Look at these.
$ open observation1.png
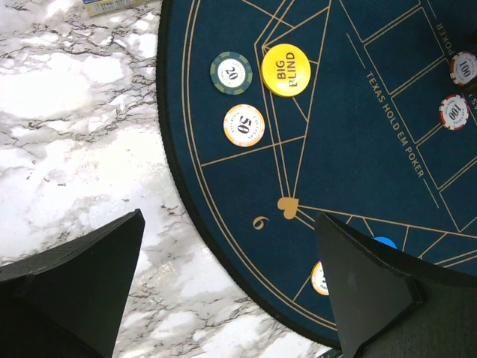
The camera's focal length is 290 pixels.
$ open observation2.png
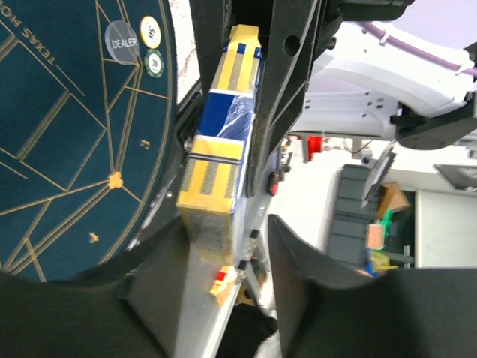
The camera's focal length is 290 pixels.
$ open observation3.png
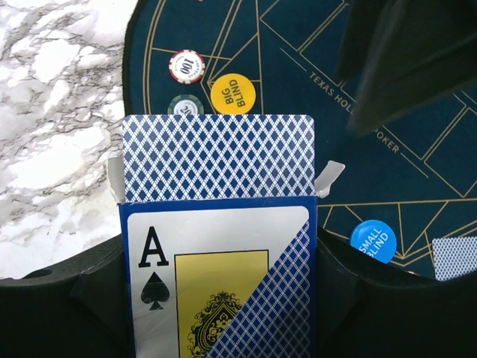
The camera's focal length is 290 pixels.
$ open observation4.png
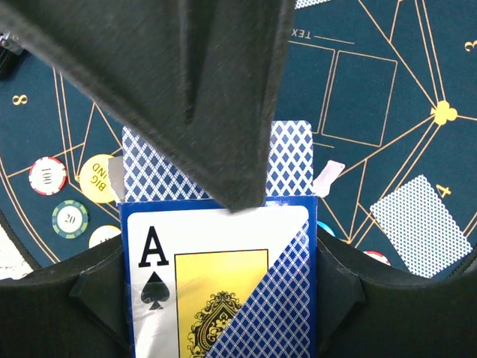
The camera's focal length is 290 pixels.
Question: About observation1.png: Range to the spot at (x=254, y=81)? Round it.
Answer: Approx. 0.28 m.

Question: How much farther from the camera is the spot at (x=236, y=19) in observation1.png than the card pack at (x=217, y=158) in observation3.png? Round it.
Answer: 0.18 m.

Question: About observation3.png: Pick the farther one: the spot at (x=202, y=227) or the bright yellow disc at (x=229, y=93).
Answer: The bright yellow disc at (x=229, y=93).

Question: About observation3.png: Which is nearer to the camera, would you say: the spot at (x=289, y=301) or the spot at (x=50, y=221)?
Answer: The spot at (x=289, y=301).

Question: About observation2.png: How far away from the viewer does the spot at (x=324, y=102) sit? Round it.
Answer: Approx. 0.46 m.

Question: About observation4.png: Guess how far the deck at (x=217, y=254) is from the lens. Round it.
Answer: Approx. 0.10 m.

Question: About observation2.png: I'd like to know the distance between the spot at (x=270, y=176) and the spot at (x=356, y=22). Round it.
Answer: Approx. 0.73 m.

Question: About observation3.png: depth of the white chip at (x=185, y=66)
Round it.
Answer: Approx. 0.33 m.

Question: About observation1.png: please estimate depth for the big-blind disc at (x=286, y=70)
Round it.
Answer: Approx. 0.29 m.

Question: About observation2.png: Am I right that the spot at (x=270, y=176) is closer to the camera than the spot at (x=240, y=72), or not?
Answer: No.

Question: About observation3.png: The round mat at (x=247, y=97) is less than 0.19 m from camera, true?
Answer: No.

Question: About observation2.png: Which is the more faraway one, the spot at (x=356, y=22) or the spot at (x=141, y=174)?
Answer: The spot at (x=141, y=174).

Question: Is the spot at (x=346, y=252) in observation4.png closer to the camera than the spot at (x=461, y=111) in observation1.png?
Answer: Yes.

